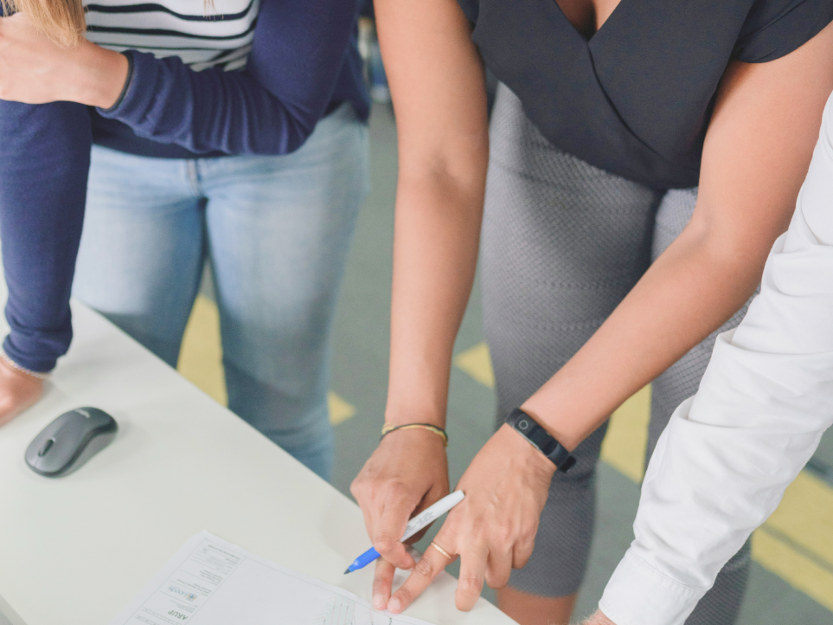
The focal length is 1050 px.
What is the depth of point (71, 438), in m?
0.994
